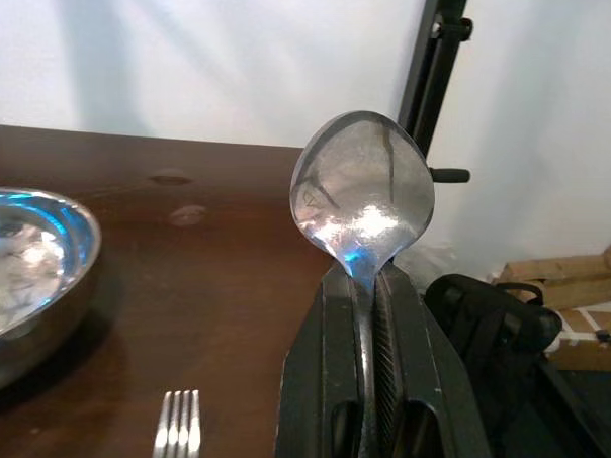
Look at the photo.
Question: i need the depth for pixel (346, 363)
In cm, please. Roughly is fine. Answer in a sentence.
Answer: Looking through the camera, pixel (346, 363) is about 7 cm away.

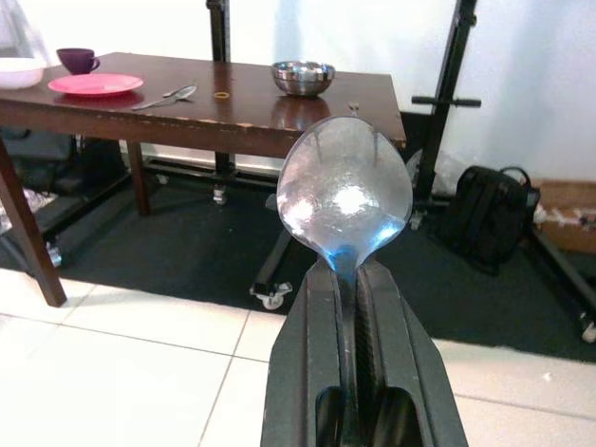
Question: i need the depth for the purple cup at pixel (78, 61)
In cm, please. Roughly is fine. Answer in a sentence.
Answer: Looking through the camera, the purple cup at pixel (78, 61) is about 93 cm away.

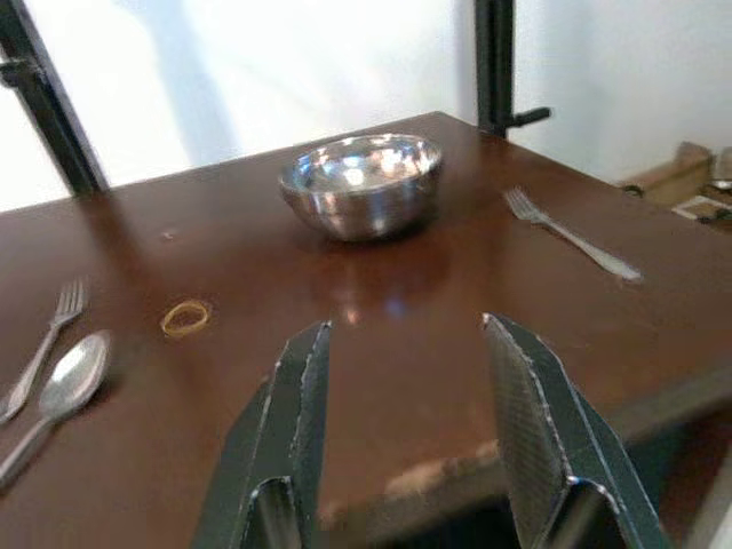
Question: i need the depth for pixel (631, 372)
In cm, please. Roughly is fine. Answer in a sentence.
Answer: Looking through the camera, pixel (631, 372) is about 26 cm away.

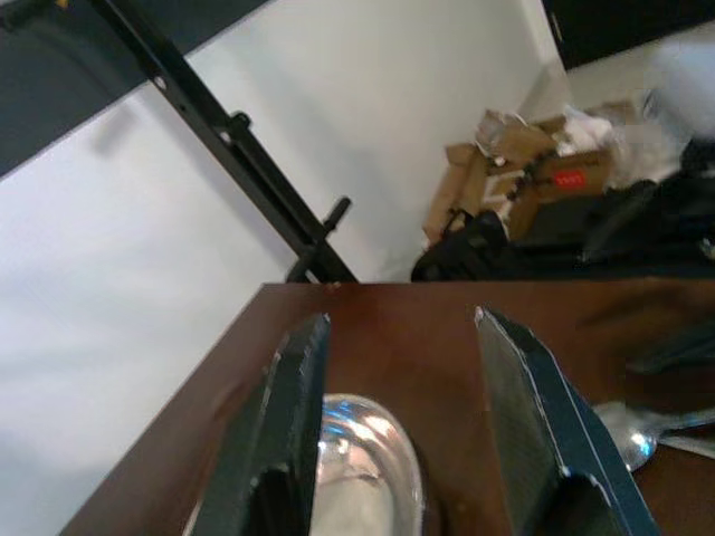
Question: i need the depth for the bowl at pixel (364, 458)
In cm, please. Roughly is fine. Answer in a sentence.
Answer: Looking through the camera, the bowl at pixel (364, 458) is about 27 cm away.

